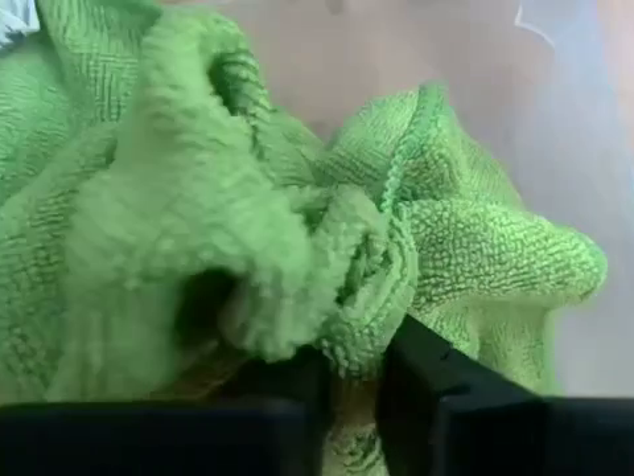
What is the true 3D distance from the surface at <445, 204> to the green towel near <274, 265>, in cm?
about 4.5 centimeters
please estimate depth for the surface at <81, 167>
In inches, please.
about 4.4 inches
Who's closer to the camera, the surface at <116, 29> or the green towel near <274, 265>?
the green towel near <274, 265>
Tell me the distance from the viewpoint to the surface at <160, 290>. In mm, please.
about 77 millimeters
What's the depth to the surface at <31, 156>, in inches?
about 6.0 inches
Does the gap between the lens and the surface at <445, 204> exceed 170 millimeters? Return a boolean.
false
